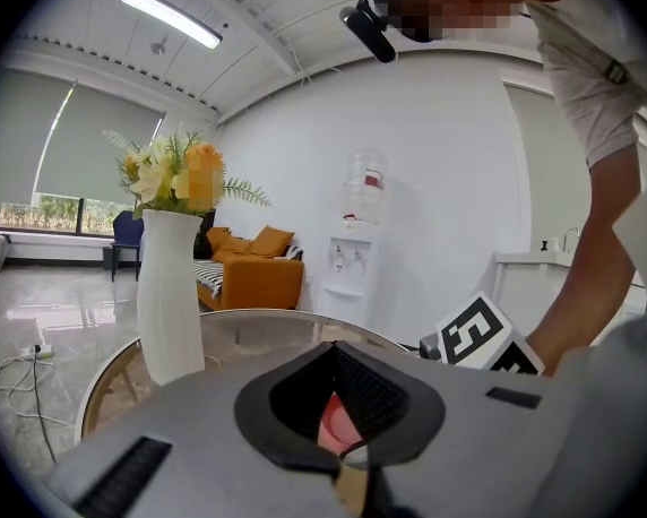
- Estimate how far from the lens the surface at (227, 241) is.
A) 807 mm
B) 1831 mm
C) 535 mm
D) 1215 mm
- B
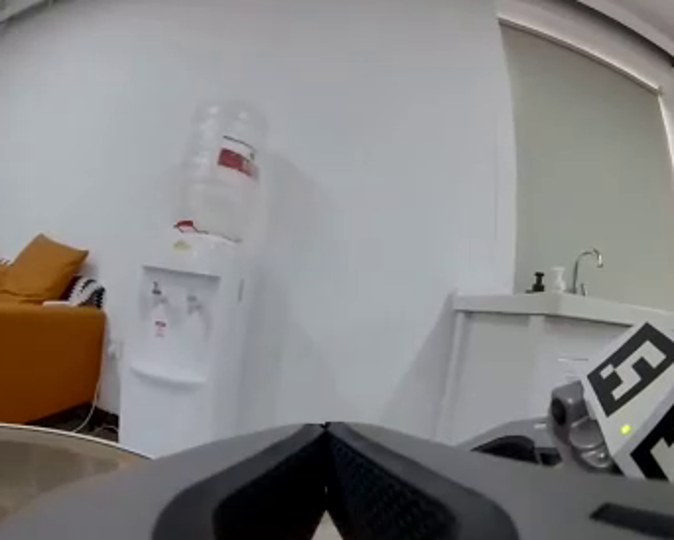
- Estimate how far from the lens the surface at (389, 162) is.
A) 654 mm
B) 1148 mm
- B
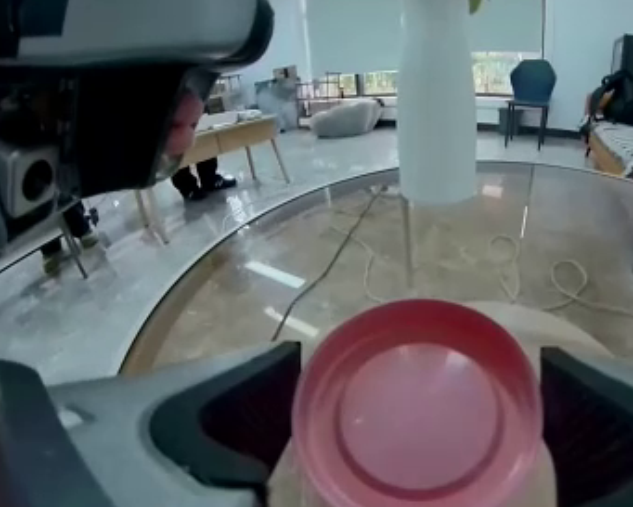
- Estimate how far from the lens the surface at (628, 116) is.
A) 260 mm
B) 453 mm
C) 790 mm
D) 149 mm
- C
